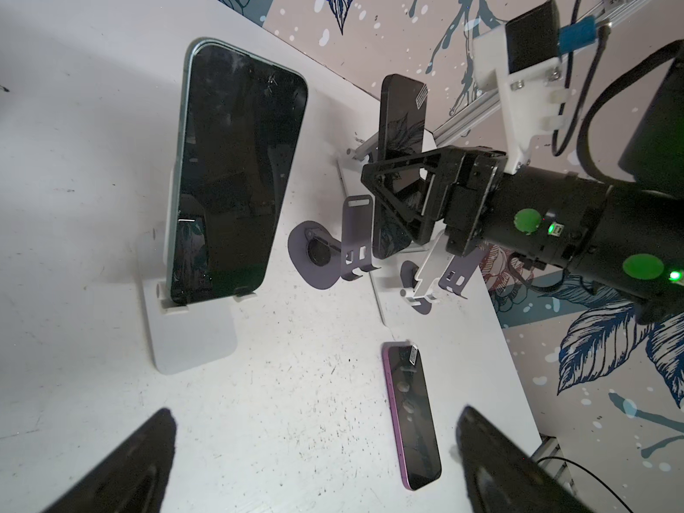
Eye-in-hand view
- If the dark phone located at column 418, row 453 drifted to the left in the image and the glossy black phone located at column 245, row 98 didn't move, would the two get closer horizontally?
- Yes.
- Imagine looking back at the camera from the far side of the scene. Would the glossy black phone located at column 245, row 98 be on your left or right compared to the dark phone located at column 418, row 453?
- Right.
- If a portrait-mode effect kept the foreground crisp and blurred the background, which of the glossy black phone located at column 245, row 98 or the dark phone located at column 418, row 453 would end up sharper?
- The glossy black phone.
